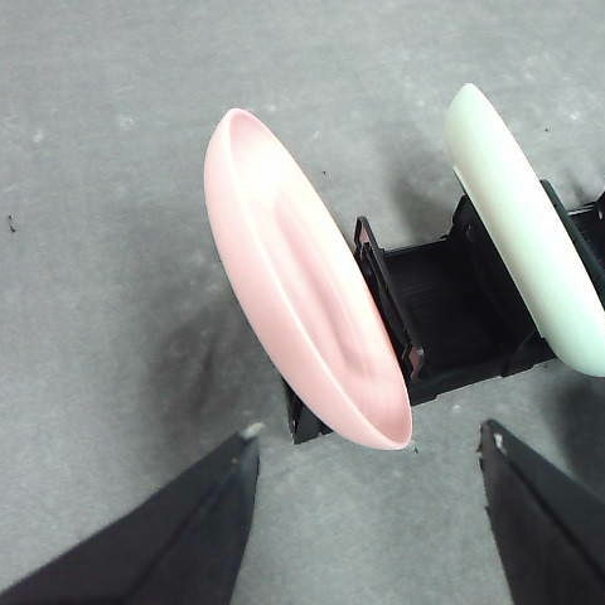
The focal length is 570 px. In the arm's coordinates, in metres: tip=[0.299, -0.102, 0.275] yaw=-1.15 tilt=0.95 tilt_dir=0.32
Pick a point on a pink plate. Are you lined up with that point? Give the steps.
Pink plate: at (306, 284)
Where the gripper would land if it went straight down: (318, 596)
Offset right in the picture: about -0.018 m
Offset up in the picture: about 0.170 m
Picture right, in the arm's axes = (cos(yaw), sin(yaw)) = (cos(-1.15), sin(-1.15)) = (0.408, -0.913)
Picture up, in the arm's axes = (-sin(yaw), cos(yaw)) = (0.913, 0.408)
Move = offset right * picture right + offset up * picture up = -0.018 * (0.408, -0.913) + 0.170 * (0.913, 0.408) = (0.148, 0.086) m
New position = tip + move = (0.299, -0.102) + (0.148, 0.086) = (0.447, -0.016) m
Distance to move = sqrt(0.148^2 + 0.086^2) = 0.171 m
Lined up (within 0.02 m)? 0.171 >= 0.02, so no
